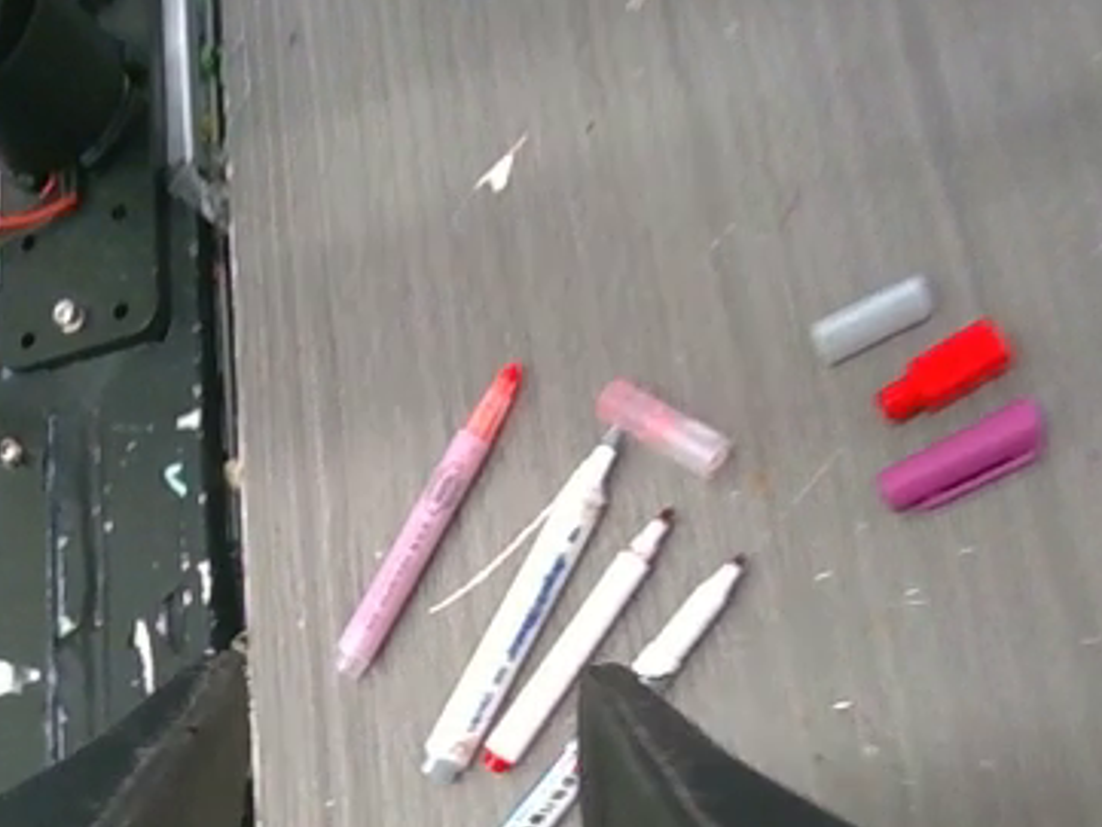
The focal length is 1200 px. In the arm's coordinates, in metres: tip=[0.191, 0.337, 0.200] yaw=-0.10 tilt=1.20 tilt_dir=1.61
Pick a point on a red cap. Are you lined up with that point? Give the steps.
Red cap: pixel (969, 358)
Spot straight below the gripper: (657, 805)
Error right in the picture ≈ 0.090 m
Error up in the picture ≈ 0.108 m
Picture right, in the arm's axes = (cos(yaw), sin(yaw)) = (cos(-0.10), sin(-0.10)) = (0.995, -0.100)
Picture up, in the arm's axes = (-sin(yaw), cos(yaw)) = (0.100, 0.995)
Move = error right × picture right + error up × picture up = 0.090 × (0.995, -0.100) + 0.108 × (0.100, 0.995) = (0.100, 0.098) m
Goal = tip + move = (0.191, 0.337) + (0.100, 0.098) = (0.291, 0.435) m
Distance to move = √(0.100² + 0.098²) = 0.140 m
Lined up (within 0.02 m)? 0.140 ≥ 0.02, so no
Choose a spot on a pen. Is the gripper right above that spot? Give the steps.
Pen: pixel (431, 514)
Spot straight below the gripper: (657, 805)
Error right in the picture ≈ -0.061 m
Error up in the picture ≈ 0.086 m
Picture right, in the arm's axes = (cos(yaw), sin(yaw)) = (cos(-0.10), sin(-0.10)) = (0.995, -0.100)
Picture up, in the arm's axes = (-sin(yaw), cos(yaw)) = (0.100, 0.995)
Move = error right × picture right + error up × picture up = -0.061 × (0.995, -0.100) + 0.086 × (0.100, 0.995) = (-0.052, 0.092) m
Goal = tip + move = (0.191, 0.337) + (-0.052, 0.092) = (0.139, 0.429) m
Distance to move = √((-0.052)² + 0.092²) = 0.106 m
Lined up (within 0.02 m)? 0.106 ≥ 0.02, so no
